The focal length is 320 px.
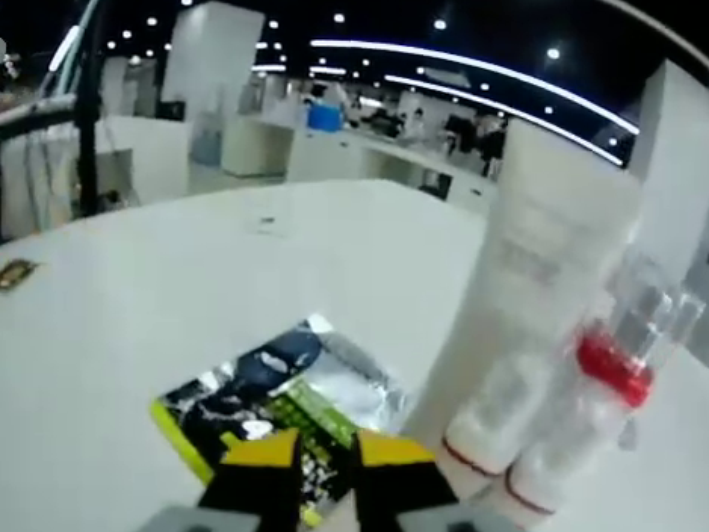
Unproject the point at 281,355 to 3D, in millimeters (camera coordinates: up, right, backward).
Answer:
(-66, -53, -221)

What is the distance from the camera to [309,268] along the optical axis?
360 mm

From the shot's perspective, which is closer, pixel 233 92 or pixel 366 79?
pixel 233 92

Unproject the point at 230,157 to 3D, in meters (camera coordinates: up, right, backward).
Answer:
(1.311, -1.439, -3.393)

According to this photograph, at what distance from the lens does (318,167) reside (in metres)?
2.85

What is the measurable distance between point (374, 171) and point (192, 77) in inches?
120.23

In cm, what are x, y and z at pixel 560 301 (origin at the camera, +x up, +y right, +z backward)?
(-1.1, 7.1, -9.1)

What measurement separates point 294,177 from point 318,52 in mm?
3225

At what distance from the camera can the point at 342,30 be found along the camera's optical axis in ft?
13.46

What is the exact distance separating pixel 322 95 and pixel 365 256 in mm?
4769

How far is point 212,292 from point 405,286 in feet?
0.72

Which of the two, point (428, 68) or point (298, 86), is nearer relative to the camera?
point (428, 68)

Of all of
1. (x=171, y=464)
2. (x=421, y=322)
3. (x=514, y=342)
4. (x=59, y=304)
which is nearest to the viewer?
(x=514, y=342)

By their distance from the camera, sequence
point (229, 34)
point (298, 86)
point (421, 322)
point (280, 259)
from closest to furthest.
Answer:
point (421, 322) → point (280, 259) → point (229, 34) → point (298, 86)

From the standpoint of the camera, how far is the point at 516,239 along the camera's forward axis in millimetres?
100

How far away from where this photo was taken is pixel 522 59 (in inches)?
125.93

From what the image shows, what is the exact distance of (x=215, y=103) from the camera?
3706 millimetres

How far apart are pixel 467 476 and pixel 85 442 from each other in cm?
19.8

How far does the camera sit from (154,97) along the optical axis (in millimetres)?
3556

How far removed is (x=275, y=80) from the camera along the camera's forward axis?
13.862 ft

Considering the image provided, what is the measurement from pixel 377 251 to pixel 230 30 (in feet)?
15.90

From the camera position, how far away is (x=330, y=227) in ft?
1.63

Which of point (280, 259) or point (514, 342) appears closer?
point (514, 342)
